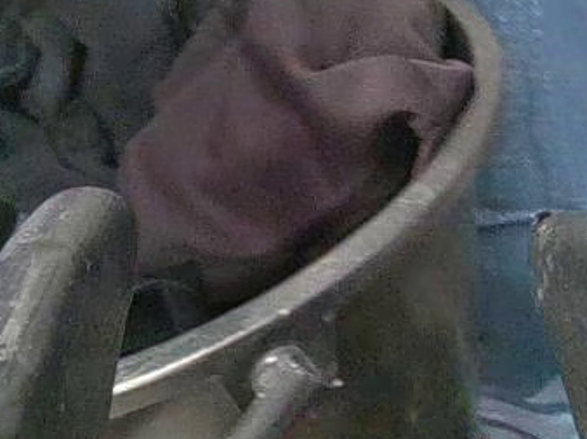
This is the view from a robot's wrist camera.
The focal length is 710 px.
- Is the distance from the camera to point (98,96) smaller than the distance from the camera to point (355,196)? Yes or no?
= No.
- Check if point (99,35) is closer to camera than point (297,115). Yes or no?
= No.
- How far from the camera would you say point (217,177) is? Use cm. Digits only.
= 27.2
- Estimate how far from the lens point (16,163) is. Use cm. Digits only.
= 32.7
